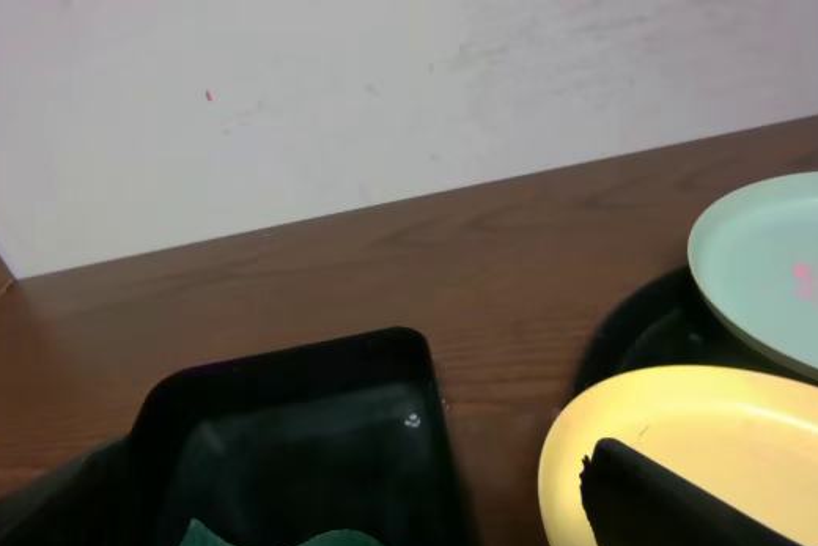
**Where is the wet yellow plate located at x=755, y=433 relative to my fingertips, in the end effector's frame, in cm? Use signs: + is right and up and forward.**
[+18.9, -9.9, +11.6]

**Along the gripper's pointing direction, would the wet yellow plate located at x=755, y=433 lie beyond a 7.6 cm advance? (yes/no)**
yes

